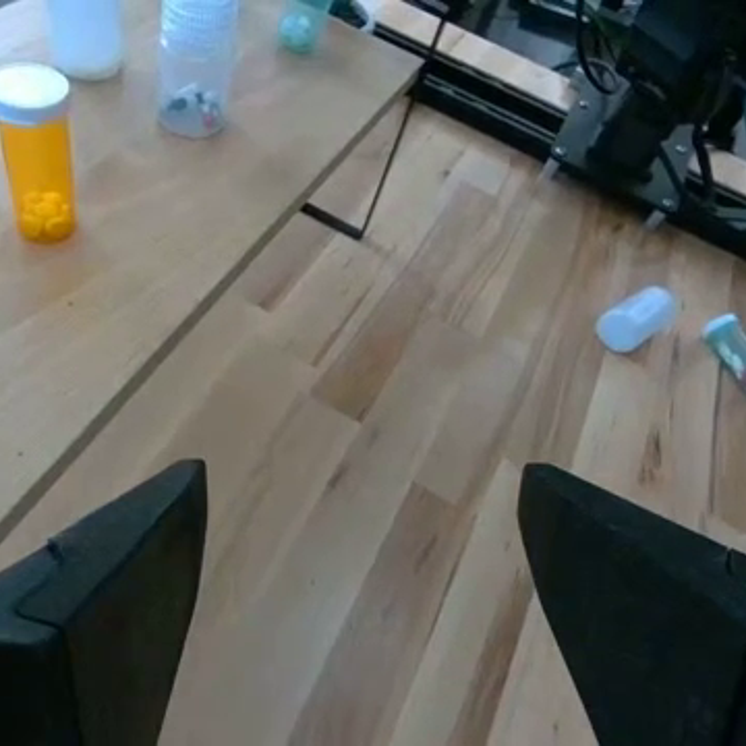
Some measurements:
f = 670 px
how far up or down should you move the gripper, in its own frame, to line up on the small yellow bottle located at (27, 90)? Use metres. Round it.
0.07 metres up
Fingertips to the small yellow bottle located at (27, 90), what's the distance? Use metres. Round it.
0.19 metres
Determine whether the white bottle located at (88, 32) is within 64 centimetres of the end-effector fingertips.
Yes
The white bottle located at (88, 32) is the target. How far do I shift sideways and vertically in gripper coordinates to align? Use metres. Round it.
0.12 metres left, then 0.10 metres up
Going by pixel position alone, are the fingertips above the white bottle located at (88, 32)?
No
